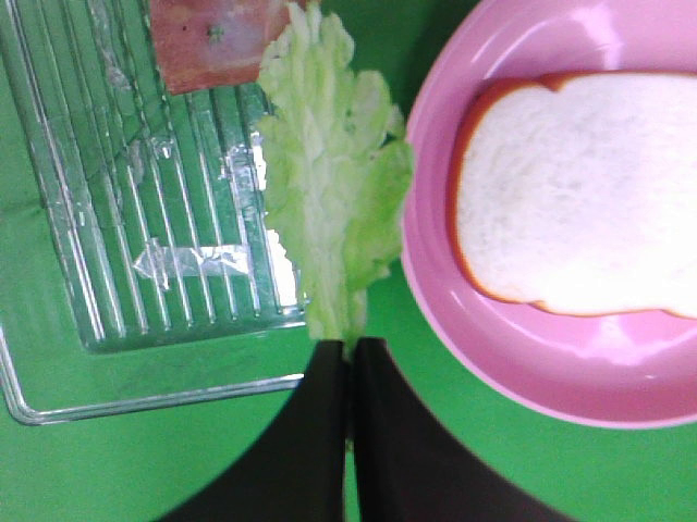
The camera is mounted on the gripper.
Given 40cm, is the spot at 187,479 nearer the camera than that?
Yes.
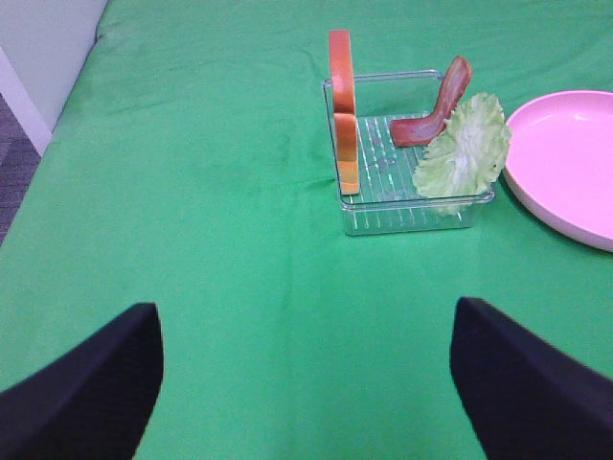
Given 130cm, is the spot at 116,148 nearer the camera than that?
Yes.
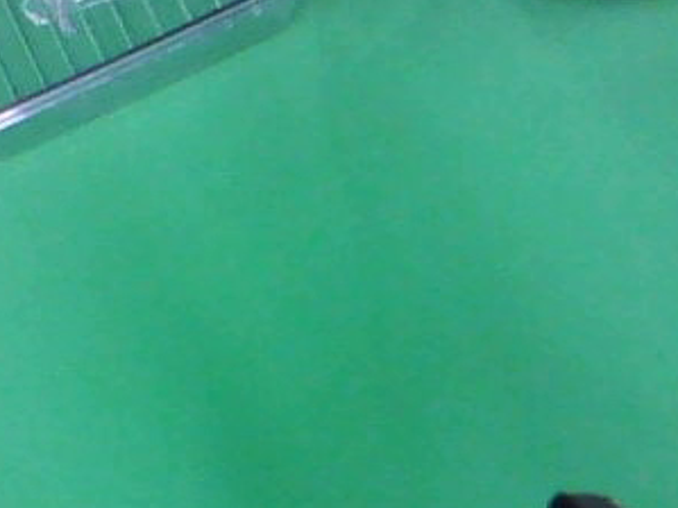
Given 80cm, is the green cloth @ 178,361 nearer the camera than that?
Yes.
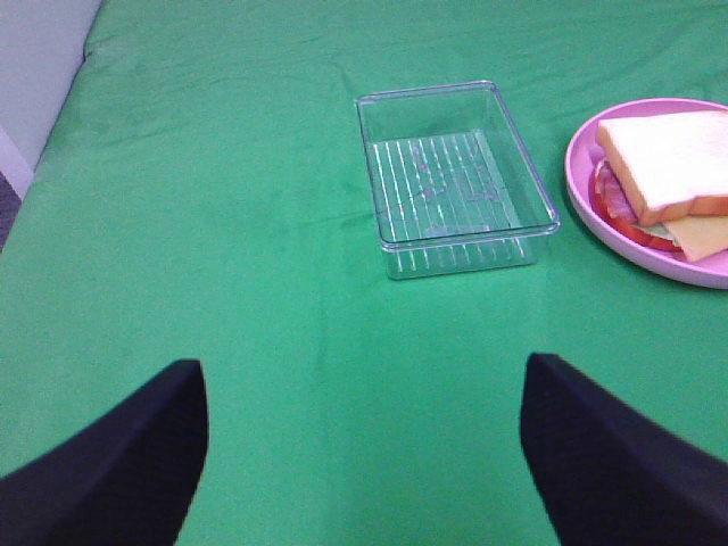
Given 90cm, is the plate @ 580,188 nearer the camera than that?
Yes.
